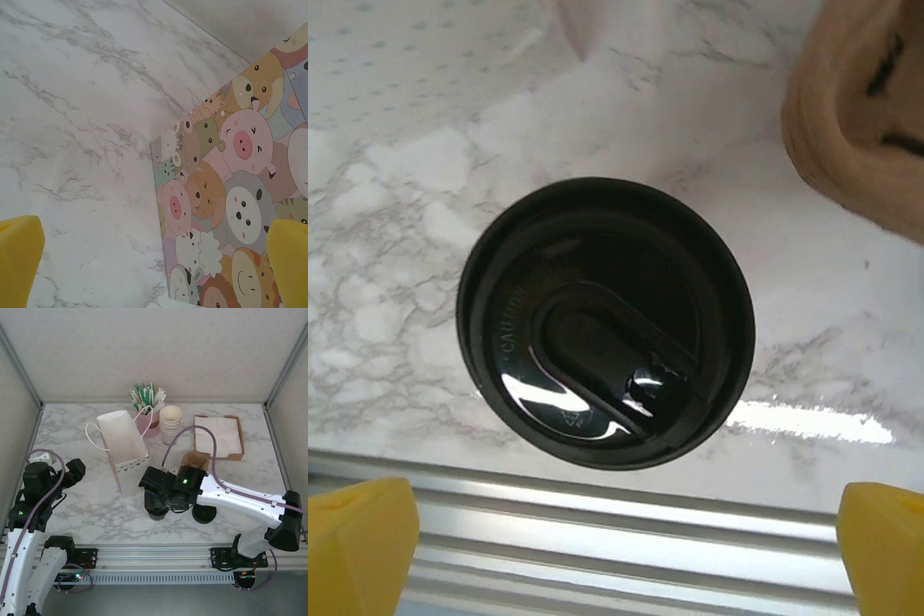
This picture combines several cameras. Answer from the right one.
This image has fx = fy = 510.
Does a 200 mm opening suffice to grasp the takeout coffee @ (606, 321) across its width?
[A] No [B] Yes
[B] Yes
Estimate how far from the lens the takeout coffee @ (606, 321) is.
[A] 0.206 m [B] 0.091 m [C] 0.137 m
[C] 0.137 m
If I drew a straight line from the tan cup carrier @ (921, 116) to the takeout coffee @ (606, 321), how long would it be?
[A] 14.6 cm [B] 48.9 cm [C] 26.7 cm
[A] 14.6 cm
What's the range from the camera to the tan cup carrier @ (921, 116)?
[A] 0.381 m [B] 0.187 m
[B] 0.187 m
